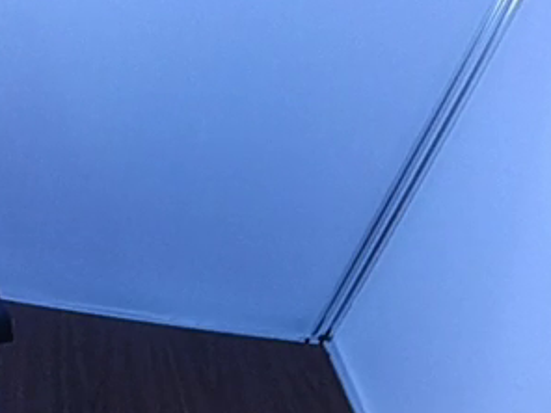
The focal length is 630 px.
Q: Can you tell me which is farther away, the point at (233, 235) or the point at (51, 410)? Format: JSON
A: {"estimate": "point at (233, 235)"}
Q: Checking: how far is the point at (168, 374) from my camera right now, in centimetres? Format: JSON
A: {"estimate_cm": 90.8}
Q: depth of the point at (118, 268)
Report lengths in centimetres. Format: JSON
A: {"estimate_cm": 99.0}
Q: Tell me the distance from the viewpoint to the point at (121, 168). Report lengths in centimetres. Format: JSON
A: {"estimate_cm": 89.9}
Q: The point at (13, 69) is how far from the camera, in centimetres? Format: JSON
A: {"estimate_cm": 77.7}
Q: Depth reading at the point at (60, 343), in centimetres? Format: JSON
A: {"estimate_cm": 87.2}
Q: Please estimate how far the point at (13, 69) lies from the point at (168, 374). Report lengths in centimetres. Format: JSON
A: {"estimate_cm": 48.5}
